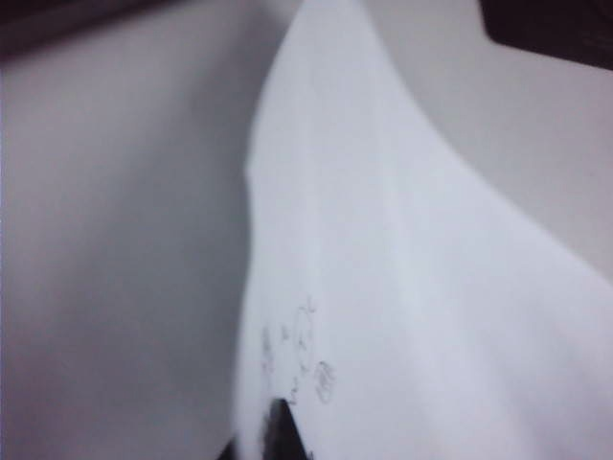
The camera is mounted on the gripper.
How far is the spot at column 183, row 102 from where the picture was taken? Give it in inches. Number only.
7.6

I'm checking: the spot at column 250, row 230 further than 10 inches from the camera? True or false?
false

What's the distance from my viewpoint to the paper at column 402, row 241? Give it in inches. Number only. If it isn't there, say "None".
8.7

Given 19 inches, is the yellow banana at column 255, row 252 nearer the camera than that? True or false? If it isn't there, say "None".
None

